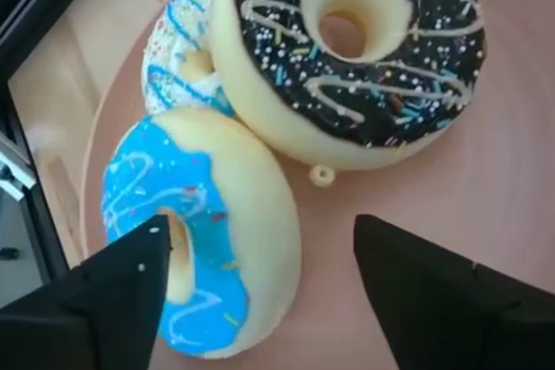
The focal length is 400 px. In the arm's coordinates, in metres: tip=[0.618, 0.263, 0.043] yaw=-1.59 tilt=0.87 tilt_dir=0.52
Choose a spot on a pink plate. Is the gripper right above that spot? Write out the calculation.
Pink plate: pixel (516, 246)
Going straight down, the gripper lands at: (267, 231)
Error right in the picture ~ 0.059 m
Error up in the picture ~ -0.005 m
Picture right, in the arm's axes = (cos(yaw), sin(yaw)) = (cos(-1.59), sin(-1.59)) = (-0.019, -1.000)
Picture up, in the arm's axes = (-sin(yaw), cos(yaw)) = (1.000, -0.019)
Move = error right * picture right + error up * picture up = 0.059 * (-0.019, -1.000) + (-0.005) * (1.000, -0.019) = (-0.006, -0.059) m
Target = tip + move = (0.618, 0.263) + (-0.006, -0.059) = (0.612, 0.204) m
Distance to move = sqrt((-0.006)**2 + (-0.059)**2) = 0.059 m
Lined up (within 0.02 m)? 0.059 >= 0.02, so no
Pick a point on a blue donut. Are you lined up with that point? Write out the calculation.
Blue donut: pixel (201, 233)
Going straight down, the gripper lands at: (267, 231)
Error right in the picture ~ -0.018 m
Error up in the picture ~ 0.001 m
Picture right, in the arm's axes = (cos(yaw), sin(yaw)) = (cos(-1.59), sin(-1.59)) = (-0.019, -1.000)
Picture up, in the arm's axes = (-sin(yaw), cos(yaw)) = (1.000, -0.019)
Move = error right * picture right + error up * picture up = -0.018 * (-0.019, -1.000) + 0.001 * (1.000, -0.019) = (0.001, 0.018) m
Target = tip + move = (0.618, 0.263) + (0.001, 0.018) = (0.619, 0.281) m
Distance to move = sqrt(0.001**2 + 0.018**2) = 0.018 m
Lined up (within 0.02 m)? 0.018 < 0.02, so yes
